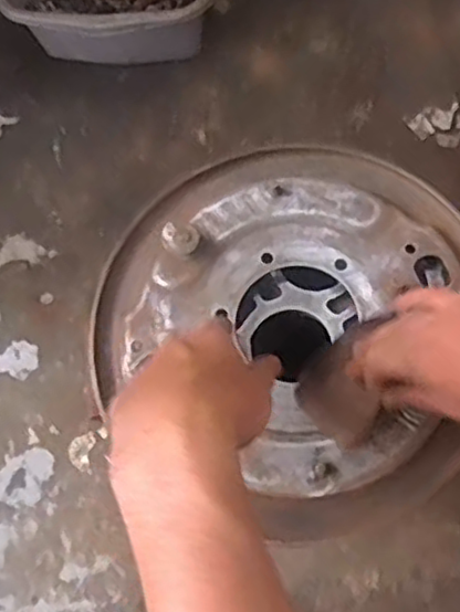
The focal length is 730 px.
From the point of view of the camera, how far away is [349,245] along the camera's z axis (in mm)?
561

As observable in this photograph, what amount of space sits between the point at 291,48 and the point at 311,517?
67.0 centimetres

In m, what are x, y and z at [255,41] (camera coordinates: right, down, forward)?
(0.034, -0.354, 0.958)

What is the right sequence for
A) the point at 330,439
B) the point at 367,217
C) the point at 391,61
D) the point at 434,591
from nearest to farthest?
the point at 330,439
the point at 367,217
the point at 434,591
the point at 391,61

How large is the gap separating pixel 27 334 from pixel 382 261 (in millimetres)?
461

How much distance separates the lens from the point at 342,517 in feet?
1.645

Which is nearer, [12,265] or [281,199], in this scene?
[281,199]

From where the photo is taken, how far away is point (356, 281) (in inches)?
21.71

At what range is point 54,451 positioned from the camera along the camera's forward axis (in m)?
0.804

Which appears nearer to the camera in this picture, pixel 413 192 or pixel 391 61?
pixel 413 192

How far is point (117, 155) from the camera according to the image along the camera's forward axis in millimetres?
909

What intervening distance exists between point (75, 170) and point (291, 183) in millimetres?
409

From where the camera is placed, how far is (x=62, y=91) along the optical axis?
0.951 metres

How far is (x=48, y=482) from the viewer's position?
79.1cm

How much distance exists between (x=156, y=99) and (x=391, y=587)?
2.068 ft

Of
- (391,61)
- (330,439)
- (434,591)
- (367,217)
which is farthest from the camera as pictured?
(391,61)

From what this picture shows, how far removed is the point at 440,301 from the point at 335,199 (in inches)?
5.29

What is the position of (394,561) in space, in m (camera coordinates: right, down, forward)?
(0.163, 0.252, 0.734)

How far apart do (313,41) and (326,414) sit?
2.057 feet

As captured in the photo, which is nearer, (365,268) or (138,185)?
(365,268)

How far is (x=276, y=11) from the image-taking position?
97.5 cm

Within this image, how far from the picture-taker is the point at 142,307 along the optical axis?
56.6cm

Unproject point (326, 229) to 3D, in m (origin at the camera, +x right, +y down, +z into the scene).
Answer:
(0.076, -0.060, 0.567)
